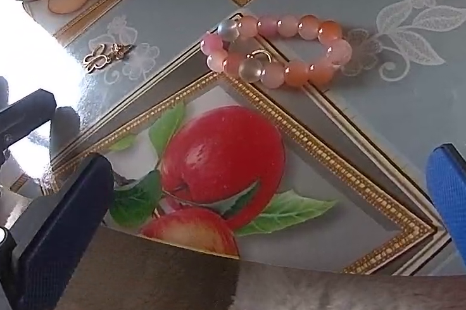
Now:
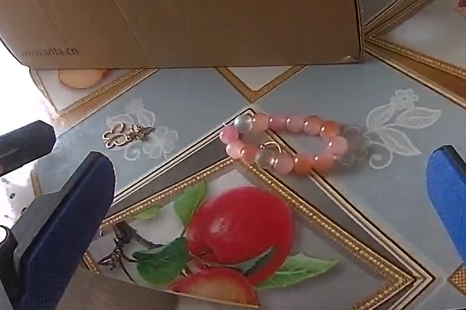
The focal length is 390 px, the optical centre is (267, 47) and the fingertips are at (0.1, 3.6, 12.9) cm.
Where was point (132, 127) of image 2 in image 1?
[113, 46]
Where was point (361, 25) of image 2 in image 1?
out of view
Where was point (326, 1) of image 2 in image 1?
out of view
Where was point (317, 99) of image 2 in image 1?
out of view
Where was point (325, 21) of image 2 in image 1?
out of view
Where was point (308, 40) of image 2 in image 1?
out of view
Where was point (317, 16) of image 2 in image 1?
out of view
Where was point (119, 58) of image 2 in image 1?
out of view
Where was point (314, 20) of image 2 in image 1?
out of view
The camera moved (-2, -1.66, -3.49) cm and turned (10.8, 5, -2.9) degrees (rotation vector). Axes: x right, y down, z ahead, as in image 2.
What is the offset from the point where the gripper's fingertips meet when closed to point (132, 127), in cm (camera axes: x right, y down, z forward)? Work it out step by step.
Same point in image 1: (113, 46)
Lens distortion: small
With the camera's turn undone = (113, 46) rotated by (-10.8, -5, 2.9) degrees = (68, 113)
Shift in x = 68 - 132 = -64 px
Pixels from centre = 68 - 267 = -199 px
Depth = (focal length * move right - pixels from centre * move ahead) / shift = (390 * (-2) - (-199) * (-3.49)) / (-64) = (-780 - 694.51) / (-64) = -1474.51 / (-64) = 23.0 cm
Right of the camera ~ -8.4 cm
Down from the camera ~ 5.0 cm
From the fingertips = (right, down, depth) - fingertips = (-8.4, 5.0, 23.0) - (0.1, 3.6, 12.9) = (-8.5, 1.4, 10.1) cm
Between the fingers? no
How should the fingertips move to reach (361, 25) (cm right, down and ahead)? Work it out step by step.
Same point in image 1: out of view, so can't triangulate
Depth by eye ~ 20.3 cm
Right of the camera = (x - centre x) * depth / focal length = (361 - 267) * 20.3 / 390 = 4.9 cm
Down from the camera = (y - centre y) * depth / focal length = (25 - 47) * 20.3 / 390 = -1.1 cm
From the fingertips = (right, down, depth) - fingertips = (4.9, -1.1, 20.3) - (0.1, 3.6, 12.9) = (4.8, -4.7, 7.4) cm
Between the fingers? no
